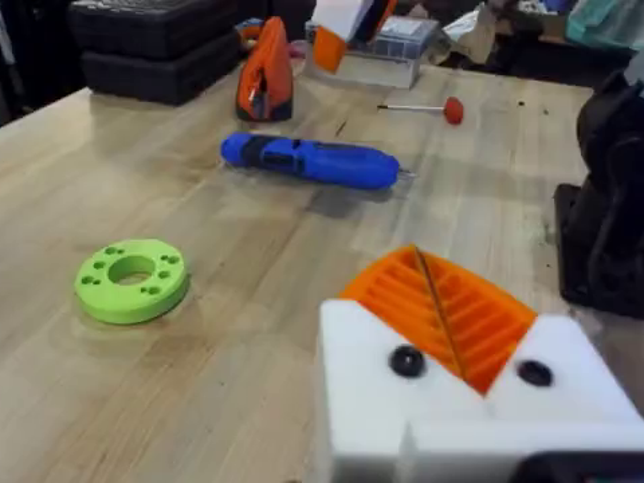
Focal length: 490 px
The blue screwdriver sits 20.7 inches from the camera.
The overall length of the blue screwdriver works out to 8.8 inches.
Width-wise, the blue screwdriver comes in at 1.6 inches.
